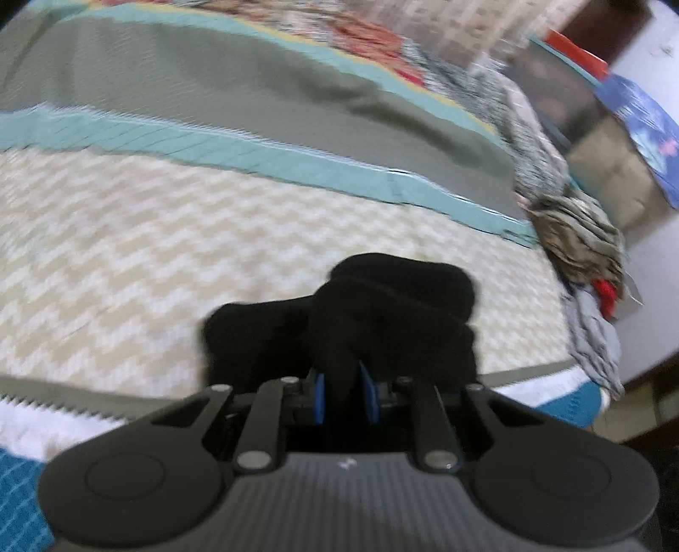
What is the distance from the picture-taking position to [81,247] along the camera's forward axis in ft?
0.65

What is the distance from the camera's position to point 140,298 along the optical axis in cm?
21.0

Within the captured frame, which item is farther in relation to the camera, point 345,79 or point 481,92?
point 481,92

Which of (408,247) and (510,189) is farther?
(510,189)

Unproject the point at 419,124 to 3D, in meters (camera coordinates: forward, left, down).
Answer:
(0.556, -0.146, -0.330)

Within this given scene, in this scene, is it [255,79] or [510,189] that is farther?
[510,189]

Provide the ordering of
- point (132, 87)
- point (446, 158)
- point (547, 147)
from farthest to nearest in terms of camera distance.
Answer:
point (547, 147)
point (446, 158)
point (132, 87)

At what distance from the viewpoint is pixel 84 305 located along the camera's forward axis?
0.18m

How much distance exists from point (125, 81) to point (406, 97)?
0.51 meters

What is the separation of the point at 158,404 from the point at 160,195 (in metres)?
0.20

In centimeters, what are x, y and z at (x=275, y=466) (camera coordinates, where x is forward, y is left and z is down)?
(5.8, 1.5, 3.7)

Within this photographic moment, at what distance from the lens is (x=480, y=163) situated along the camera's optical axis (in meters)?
0.66

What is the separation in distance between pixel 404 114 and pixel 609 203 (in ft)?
2.22

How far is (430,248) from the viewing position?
41.3 centimetres

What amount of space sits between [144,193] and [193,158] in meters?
0.08

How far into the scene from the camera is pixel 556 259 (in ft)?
1.99

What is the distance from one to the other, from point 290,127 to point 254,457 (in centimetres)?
47.0

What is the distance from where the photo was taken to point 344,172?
428 mm

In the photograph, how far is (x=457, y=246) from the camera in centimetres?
44.7

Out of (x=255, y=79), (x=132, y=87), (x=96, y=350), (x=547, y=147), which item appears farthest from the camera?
(x=547, y=147)

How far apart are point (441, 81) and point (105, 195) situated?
34.49 inches

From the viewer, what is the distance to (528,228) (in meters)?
0.64

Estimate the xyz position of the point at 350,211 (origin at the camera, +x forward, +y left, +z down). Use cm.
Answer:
(38.7, -0.5, -9.8)
